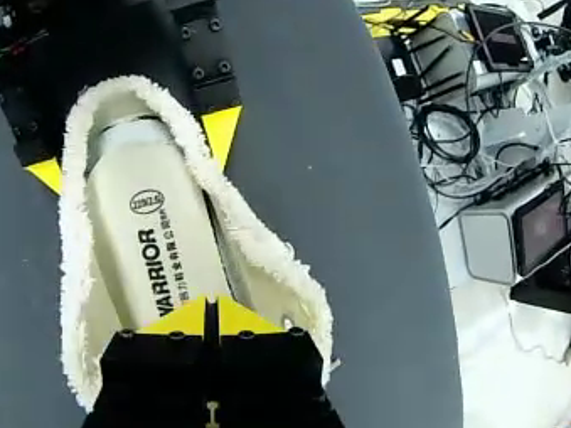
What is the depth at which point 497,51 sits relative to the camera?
776 mm

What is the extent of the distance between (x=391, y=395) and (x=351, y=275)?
0.344 ft

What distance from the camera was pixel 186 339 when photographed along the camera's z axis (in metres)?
0.089

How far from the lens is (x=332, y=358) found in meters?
0.215

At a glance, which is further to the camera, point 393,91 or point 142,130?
point 393,91

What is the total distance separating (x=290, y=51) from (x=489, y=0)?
5.564ft

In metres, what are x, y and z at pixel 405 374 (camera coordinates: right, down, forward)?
(0.092, 0.118, 0.233)

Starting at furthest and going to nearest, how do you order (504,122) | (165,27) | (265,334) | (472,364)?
(472,364)
(504,122)
(165,27)
(265,334)

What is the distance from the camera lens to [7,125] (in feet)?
0.530

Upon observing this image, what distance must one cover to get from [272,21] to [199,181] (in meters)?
0.122

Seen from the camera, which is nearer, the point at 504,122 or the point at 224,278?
the point at 224,278

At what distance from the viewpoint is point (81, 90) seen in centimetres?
16.9

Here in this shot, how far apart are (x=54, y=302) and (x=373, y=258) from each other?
0.196 meters

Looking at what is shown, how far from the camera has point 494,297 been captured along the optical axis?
1243 millimetres

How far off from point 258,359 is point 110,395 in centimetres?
3.7

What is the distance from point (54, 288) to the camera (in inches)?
6.81

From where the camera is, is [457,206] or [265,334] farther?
[457,206]

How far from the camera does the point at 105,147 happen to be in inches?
5.68

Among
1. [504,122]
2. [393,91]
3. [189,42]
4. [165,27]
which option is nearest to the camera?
[189,42]

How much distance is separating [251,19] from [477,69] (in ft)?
2.735

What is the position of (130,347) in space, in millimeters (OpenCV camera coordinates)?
(-37, 35, 79)

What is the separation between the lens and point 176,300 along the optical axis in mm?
147

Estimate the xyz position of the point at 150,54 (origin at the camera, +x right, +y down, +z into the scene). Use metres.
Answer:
(-0.076, -0.092, 0.181)
